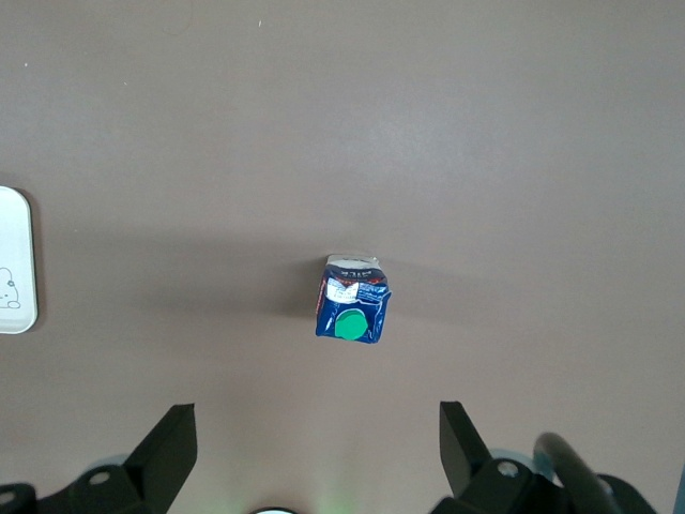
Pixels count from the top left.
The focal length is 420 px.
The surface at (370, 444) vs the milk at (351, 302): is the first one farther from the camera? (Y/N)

Y

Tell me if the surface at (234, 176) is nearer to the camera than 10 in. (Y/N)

N

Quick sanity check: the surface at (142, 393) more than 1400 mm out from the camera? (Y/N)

N

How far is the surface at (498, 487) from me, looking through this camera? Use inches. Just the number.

3.9

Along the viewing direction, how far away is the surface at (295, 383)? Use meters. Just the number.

0.651

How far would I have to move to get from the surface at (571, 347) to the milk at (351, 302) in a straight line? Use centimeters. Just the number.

42.2

